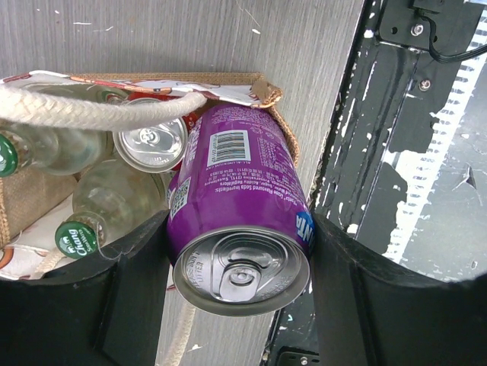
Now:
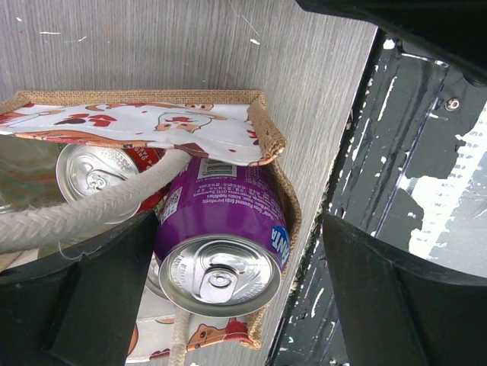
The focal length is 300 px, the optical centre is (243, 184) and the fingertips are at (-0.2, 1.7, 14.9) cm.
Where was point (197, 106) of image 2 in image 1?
[206, 84]
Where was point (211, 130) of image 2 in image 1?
[220, 90]
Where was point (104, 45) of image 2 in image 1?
[128, 34]
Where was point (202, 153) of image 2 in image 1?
[215, 96]
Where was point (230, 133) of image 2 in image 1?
[235, 94]
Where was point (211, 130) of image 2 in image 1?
[221, 90]
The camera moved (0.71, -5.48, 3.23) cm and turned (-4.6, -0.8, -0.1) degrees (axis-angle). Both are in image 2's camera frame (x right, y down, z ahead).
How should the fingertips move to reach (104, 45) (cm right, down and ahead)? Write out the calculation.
Match in image 1: (128, 34)
Lens distortion: small
With the camera's turn undone = (128, 34) rotated by (4.6, 0.8, 0.1) degrees = (128, 3)
Disparity in y = 3 - 45 = -42 px
Pixels from centre = 3 - 184 = -181 px
Depth = (focal length * move down - pixels from centre * move ahead) / disparity = (300 * (-5.48) - (-181) * 3.23) / (-42) = (-1644 - (-584.63)) / (-42) = -1059.37 / (-42) = 25.2 cm
Right of the camera ~ -11.8 cm
Down from the camera ~ -11.8 cm
Offset = (right, down, depth) - fingertips = (-11.8, -11.8, 25.2) - (-0.2, 1.7, 14.9) = (-11.6, -13.5, 10.3) cm
Between the fingers? no
